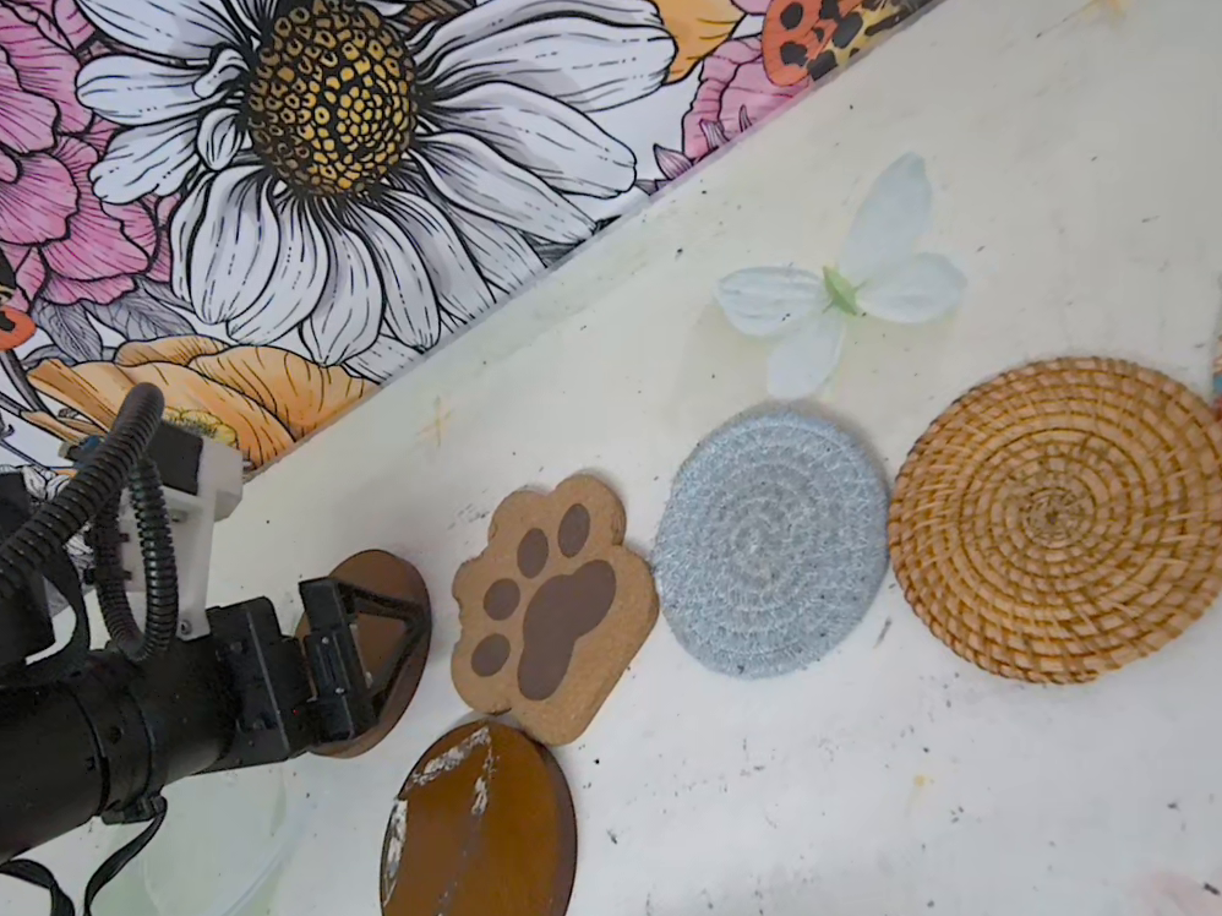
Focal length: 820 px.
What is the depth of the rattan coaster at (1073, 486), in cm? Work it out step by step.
Physical span ≈ 10.4 cm
Edges: (1004, 373), (1133, 661)
Span in pixels = √((1133 - 1004)² + (661 - 373)²) = 316 px
Distance from the camera = focal length × physical span / span in pixels = 820 × 10.4 / 316 = 27.0 cm
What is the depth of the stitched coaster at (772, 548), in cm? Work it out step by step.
Physical span ≈ 10.6 cm
Edges: (770, 410), (770, 675)
Span in pixels = 675 - 410 = 265 px
Distance from the camera = focal length × physical span / span in pixels = 820 × 10.6 / 265 = 32.8 cm
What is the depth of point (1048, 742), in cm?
25.8
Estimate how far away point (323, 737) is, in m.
0.36
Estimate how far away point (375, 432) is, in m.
0.53
